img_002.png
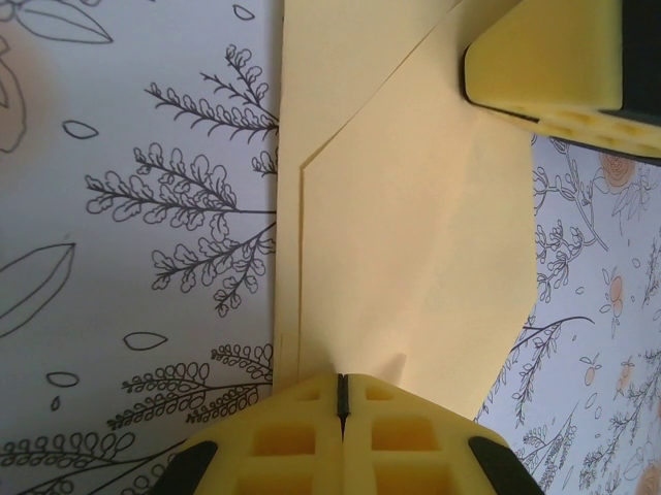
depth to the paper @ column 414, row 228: 10.6 cm.
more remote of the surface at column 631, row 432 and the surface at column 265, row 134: The surface at column 631, row 432.
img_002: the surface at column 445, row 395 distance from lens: 11.9 cm.
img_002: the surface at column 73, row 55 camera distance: 6.3 cm.
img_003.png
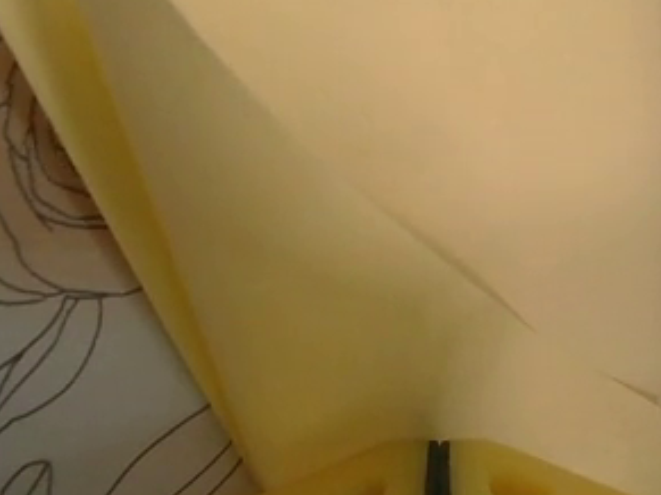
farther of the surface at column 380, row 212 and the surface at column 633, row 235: The surface at column 633, row 235.
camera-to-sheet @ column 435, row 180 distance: 9.1 cm.
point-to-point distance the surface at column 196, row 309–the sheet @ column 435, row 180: 2.8 cm.
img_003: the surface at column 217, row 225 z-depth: 7.9 cm.
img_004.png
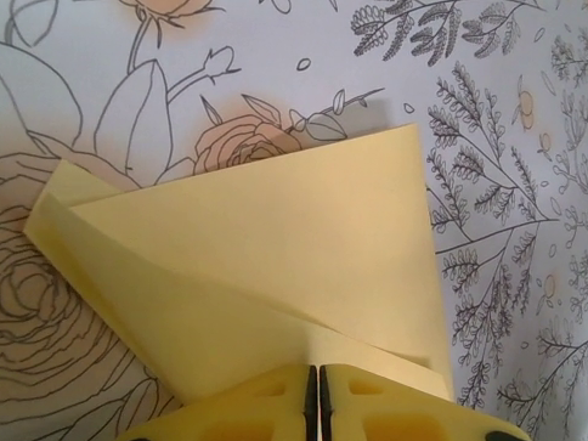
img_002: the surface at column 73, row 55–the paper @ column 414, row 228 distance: 8.0 cm.
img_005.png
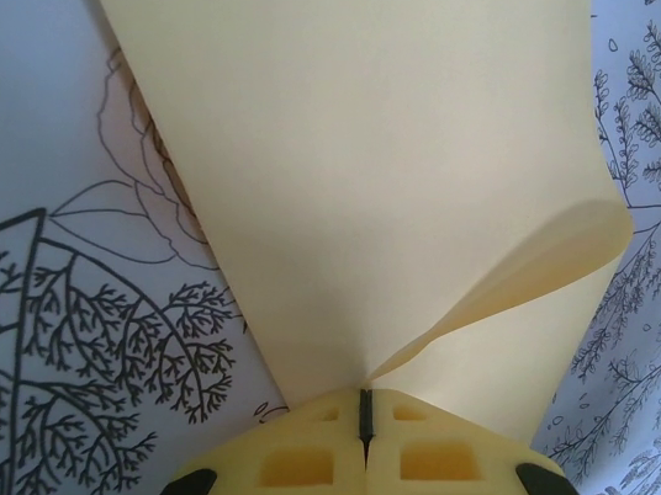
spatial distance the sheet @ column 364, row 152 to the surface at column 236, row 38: 2.7 cm.
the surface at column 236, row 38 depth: 6.6 cm.
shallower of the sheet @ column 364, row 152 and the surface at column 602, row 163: The sheet @ column 364, row 152.
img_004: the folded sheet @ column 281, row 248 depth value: 9.3 cm.
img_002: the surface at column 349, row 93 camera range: 9.1 cm.
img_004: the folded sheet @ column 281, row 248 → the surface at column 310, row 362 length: 2.5 cm.
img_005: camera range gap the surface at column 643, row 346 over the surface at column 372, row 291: 7.1 cm.
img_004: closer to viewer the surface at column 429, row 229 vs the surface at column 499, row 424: The surface at column 499, row 424.
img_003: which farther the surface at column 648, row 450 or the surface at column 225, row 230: The surface at column 648, row 450.
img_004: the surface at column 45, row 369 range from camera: 7.0 cm.
